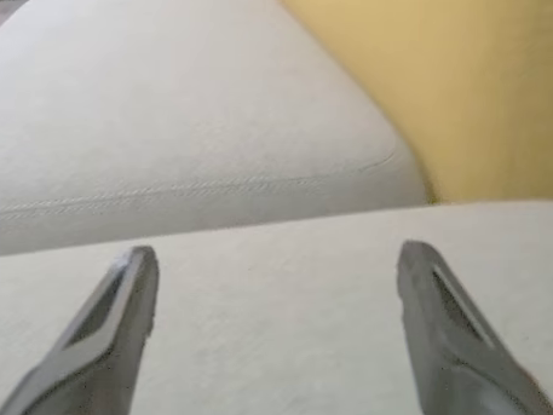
Query: Which sits further from the lens, the spot at pixel column 98, row 171 or the spot at pixel column 253, row 267?
Result: spot at pixel column 98, row 171
Query: How far away does the spot at pixel column 321, row 297 sit from the point where this was shot, in cm? Digits only.
Result: 29.8
Query: Where along the depth axis is the spot at pixel column 454, row 63, counting from the camera, in cm? Digits only.
Result: 52.3
Query: How much depth separates the spot at pixel column 506, row 413 from the spot at pixel column 147, row 117, in cm? Digits only.
Result: 49.9
Query: How far away from the viewer does the spot at pixel column 38, row 125 sit, in cm? Digits only.
Result: 56.9
